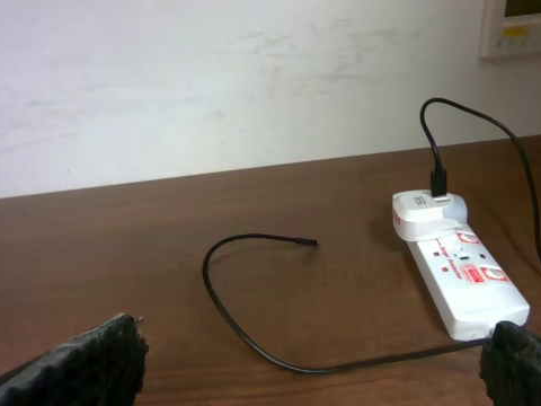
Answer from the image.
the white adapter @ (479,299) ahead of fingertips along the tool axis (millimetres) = 162
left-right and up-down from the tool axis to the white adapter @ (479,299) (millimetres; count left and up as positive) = -129, -121
